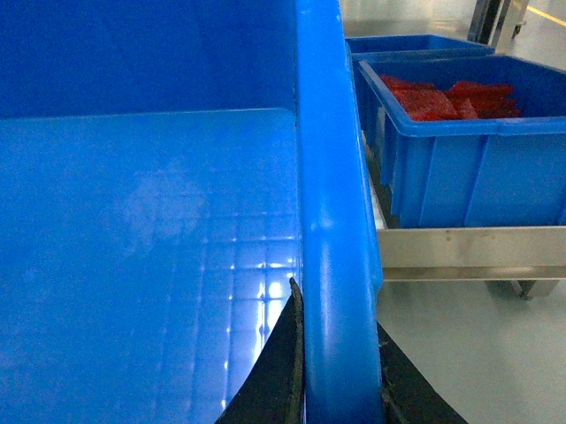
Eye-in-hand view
Q1. In this picture, how far from the camera is the surface at (52,231)?
(a) 640 mm
(b) 416 mm
(c) 270 mm
A1. c

Q2. Report the depth value at the surface at (225,63).
(a) 184 mm
(b) 268 mm
A2. b

Q3. The surface at (314,162) — depth?
(a) 43 mm
(b) 95 mm
A3. b

Q4. For this image, determine the depth of the surface at (309,406).
(a) 70 mm
(b) 47 mm
A4. a

Q5. What's the straight distance from the surface at (314,162) over to the surface at (498,175)?
(a) 131 mm
(b) 203 mm
(c) 313 mm
(d) 484 mm
A5. d

Q6. Am I right that the surface at (398,192) is closer to the camera than the surface at (340,267), or not?
(a) Yes
(b) No
A6. b

Q7. Estimate how far from the lens the surface at (498,175) is.
(a) 1328 mm
(b) 486 mm
(c) 803 mm
(d) 2195 mm
A7. b

Q8. Could you work out the distance between the surface at (52,231) and the surface at (398,192)?
(a) 1347 mm
(b) 769 mm
(c) 439 mm
(d) 251 mm
A8. c

